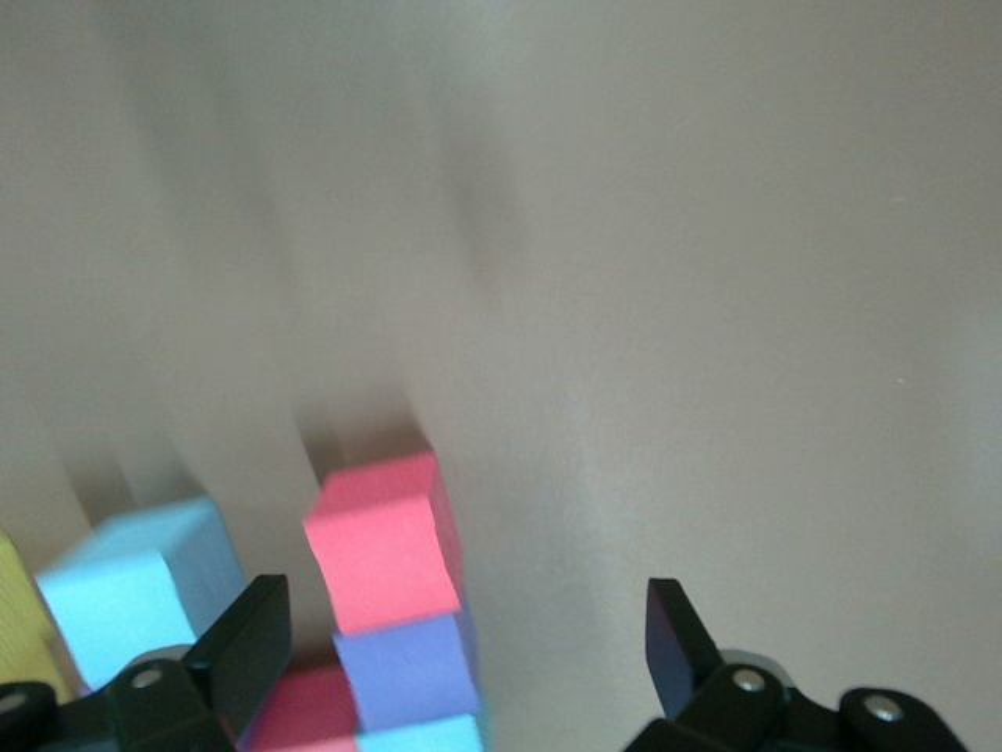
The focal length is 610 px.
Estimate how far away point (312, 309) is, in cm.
31.1
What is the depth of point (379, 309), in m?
0.313
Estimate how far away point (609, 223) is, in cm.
31.0
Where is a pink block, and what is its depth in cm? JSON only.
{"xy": [381, 525], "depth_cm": 27.5}
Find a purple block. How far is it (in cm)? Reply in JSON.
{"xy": [412, 672], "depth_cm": 29.3}
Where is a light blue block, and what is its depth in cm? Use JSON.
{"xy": [154, 575], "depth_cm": 27.6}
